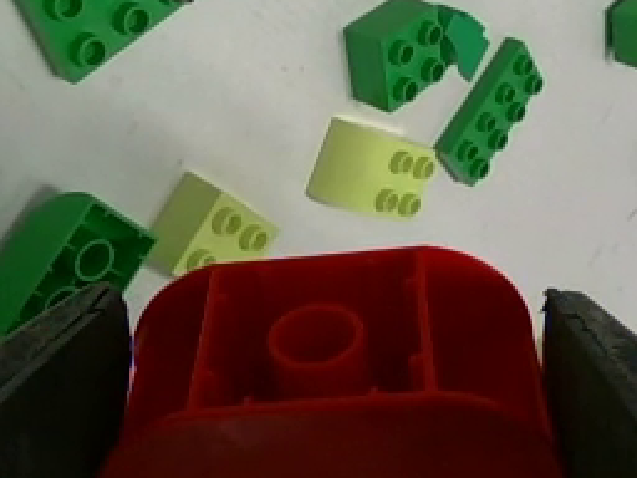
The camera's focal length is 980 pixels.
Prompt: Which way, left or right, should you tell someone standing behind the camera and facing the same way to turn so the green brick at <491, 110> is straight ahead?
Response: Right

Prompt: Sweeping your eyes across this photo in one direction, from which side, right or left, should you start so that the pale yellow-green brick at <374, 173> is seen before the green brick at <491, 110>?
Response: Left

